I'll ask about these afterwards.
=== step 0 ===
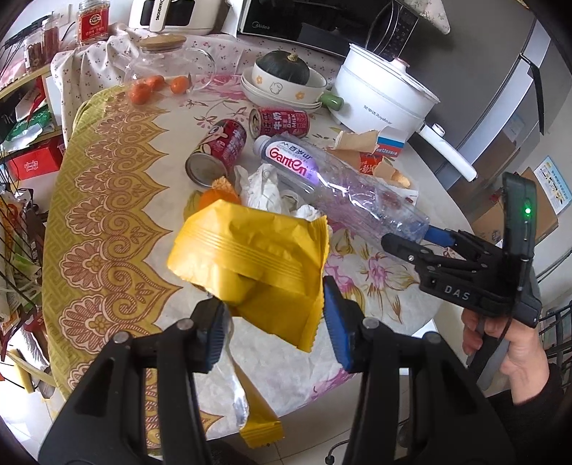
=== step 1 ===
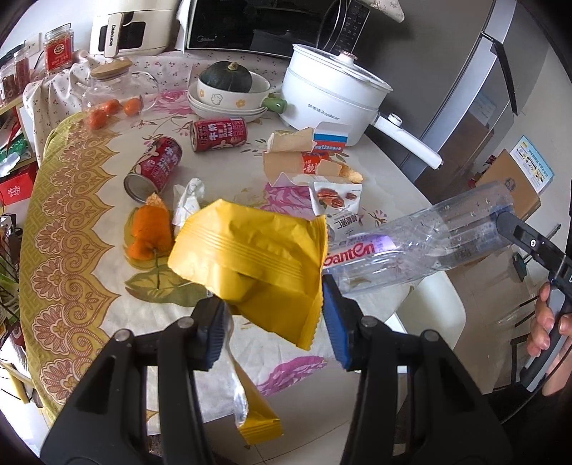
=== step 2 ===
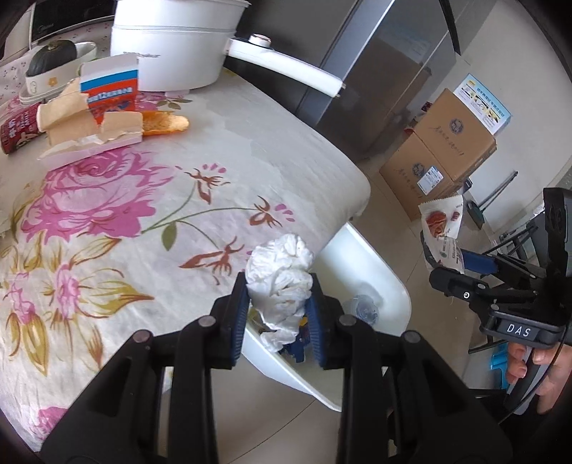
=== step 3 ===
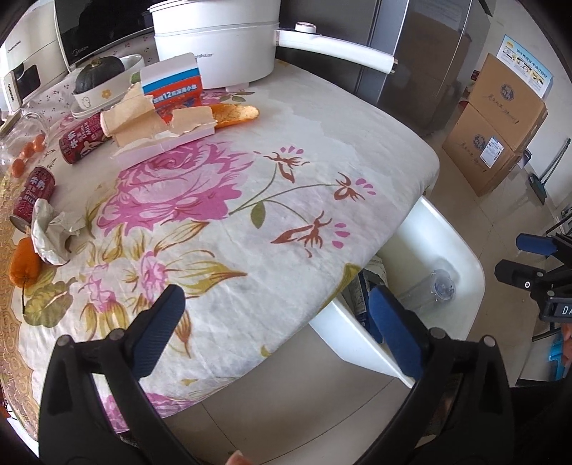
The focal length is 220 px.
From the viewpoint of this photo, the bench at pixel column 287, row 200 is 7.8 in away.
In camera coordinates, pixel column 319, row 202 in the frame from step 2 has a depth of 10.0 in.
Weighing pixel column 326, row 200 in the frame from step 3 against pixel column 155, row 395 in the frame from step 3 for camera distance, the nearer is pixel column 155, row 395 in the frame from step 3.
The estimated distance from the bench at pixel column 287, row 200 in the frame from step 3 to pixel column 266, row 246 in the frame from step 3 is 1.9 in.
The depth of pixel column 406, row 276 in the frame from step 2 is 28.3 in.
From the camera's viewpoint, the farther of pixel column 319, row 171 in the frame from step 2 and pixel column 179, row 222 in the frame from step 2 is pixel column 319, row 171 in the frame from step 2.
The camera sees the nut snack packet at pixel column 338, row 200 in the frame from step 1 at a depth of 11.4 in.
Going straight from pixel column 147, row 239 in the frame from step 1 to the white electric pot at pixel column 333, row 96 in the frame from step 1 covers 14.7 in.
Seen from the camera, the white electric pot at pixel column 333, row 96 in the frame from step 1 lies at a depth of 13.6 in.
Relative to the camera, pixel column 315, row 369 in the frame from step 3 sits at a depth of 15.0 in.
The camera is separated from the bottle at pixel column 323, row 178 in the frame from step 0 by 9.1 in.
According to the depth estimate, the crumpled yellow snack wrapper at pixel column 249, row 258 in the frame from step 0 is 3.9 in from the camera.
